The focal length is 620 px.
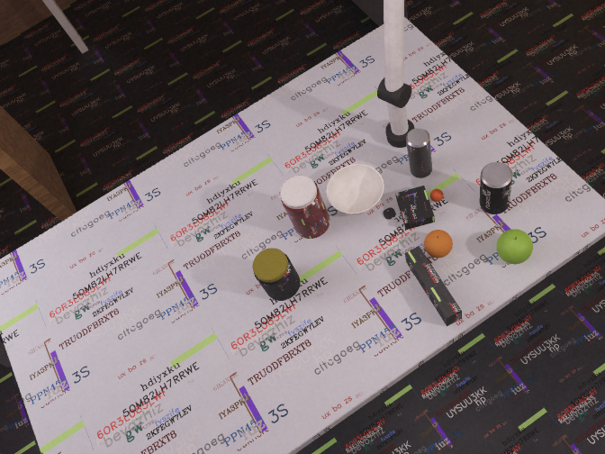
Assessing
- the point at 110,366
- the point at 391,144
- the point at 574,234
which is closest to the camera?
the point at 574,234

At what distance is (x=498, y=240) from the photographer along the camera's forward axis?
1304 mm

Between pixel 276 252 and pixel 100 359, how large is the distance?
48.6 cm

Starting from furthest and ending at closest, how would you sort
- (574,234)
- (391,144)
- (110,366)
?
(391,144)
(110,366)
(574,234)

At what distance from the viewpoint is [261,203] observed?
1546mm

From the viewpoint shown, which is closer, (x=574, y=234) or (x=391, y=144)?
(x=574, y=234)

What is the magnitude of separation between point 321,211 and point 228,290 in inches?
11.31

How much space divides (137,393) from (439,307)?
683 mm

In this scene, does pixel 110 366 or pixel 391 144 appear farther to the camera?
pixel 391 144

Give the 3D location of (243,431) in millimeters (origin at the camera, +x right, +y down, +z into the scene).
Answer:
(-121, 421, 1286)

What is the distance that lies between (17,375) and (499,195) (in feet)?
3.817

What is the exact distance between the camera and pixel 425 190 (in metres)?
1.422

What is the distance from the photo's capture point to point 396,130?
4.890 feet

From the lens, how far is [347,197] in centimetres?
149.1

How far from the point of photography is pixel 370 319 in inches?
52.66

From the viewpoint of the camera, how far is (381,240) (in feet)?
4.665

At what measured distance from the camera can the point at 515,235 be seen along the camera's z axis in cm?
127.8

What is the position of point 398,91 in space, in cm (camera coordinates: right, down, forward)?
(21.2, -30.0, 136.7)

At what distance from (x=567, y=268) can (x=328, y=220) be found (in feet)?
3.499

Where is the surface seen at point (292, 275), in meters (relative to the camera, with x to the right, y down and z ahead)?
(-0.022, 0.104, 1.348)

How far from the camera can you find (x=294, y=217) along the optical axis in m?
1.379

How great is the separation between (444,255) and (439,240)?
0.036m
